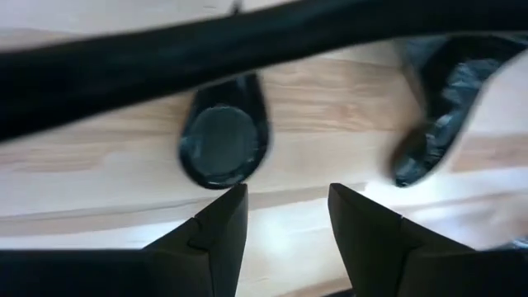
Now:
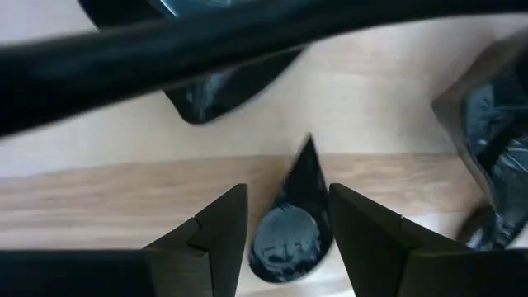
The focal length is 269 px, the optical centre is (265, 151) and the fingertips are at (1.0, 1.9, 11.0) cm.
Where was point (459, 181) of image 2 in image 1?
[399, 99]
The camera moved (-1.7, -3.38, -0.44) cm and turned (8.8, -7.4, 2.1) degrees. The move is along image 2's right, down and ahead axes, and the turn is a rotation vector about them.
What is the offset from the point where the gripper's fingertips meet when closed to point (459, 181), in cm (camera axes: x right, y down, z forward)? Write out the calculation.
Match in image 1: (399, 99)
Lens distortion: small
Corrected for the turn = (399, 99) rotated by (-8.8, 7.4, -2.1) degrees = (441, 133)
Shift in y = 133 - 181 = -48 px
Pixels from centre = 133 - 151 = -18 px
Depth = (focal length · move down - pixels from centre · move ahead) / shift = (269 · (-3.38) - (-18) · (-0.44)) / (-48) = (-909.22 - 7.92) / (-48) = -917.14 / (-48) = 19.1 cm
Right of the camera ≈ 14.0 cm
Down from the camera ≈ 2.2 cm
From the fingertips = (right, down, depth) - fingertips = (14.0, 2.2, 19.1) - (1.0, 1.9, 11.0) = (13.0, 0.3, 8.1) cm
Between the fingers? no
